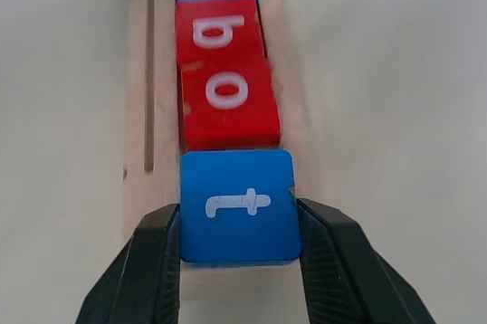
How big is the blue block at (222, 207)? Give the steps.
Physical size ≈ 3.1 cm
Edge pixels: (180, 209), (296, 205)
Apparent size = √((296 - 180)² + (209 - 205)²) = 116 px
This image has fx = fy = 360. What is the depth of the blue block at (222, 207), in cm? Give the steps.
Distance = focal length × physical size / apparent size = 360 × 3.1 / 116 = 9.6 cm
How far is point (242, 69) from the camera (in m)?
0.115
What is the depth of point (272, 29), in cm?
13.6
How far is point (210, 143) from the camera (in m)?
0.107
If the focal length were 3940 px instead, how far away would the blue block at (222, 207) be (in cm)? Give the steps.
Distance = focal length × physical size / apparent size = 3940 × 3.1 / 116 = 105.3 cm
